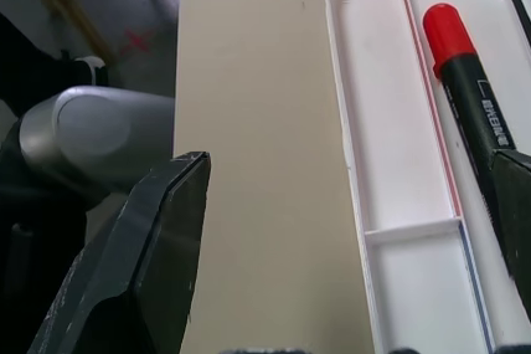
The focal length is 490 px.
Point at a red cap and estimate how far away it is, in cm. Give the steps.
Pixel: (446, 30)
Edge pixels: (429, 44), (464, 28)
Span in the image = √((464 - 429)² + (44 - 28)²) = 38 px
True span ≈ 1.6 cm
Distance from the camera = focal length · true span / span in the image = 490 · 1.6 / 38 = 20.6 cm
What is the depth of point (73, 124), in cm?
38.0
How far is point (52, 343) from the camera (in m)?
0.069
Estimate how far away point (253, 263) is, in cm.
19.7
